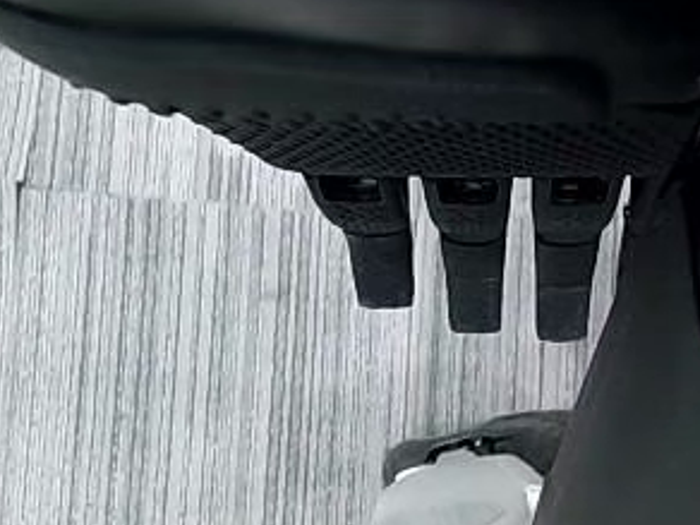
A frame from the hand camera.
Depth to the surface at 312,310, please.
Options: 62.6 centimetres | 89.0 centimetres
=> 62.6 centimetres
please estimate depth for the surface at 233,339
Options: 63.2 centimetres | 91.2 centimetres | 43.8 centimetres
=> 63.2 centimetres
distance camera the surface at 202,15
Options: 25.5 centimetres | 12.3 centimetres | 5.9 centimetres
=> 5.9 centimetres
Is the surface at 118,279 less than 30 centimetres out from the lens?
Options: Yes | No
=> No
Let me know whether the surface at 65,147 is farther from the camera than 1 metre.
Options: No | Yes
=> No
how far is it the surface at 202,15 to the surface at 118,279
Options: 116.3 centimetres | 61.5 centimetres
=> 61.5 centimetres
